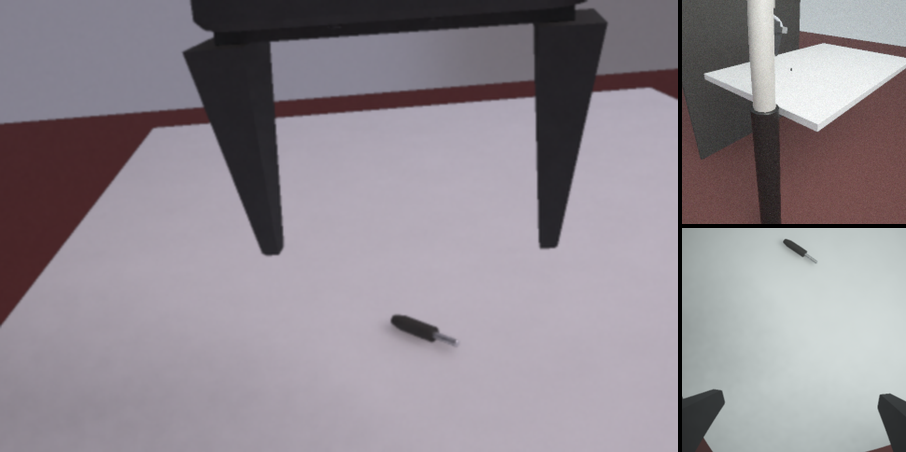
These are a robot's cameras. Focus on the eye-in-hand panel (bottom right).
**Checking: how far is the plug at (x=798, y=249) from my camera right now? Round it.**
Its depth is about 6 in.

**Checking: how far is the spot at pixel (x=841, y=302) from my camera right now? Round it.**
Its depth is about 7 in.

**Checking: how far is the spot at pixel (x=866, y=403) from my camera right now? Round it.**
Its depth is about 7 in.

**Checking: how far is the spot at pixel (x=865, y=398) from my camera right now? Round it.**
Its depth is about 7 in.

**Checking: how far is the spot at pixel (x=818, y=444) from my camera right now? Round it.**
Its depth is about 8 in.

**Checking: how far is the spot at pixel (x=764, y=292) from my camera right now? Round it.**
Its depth is about 7 in.

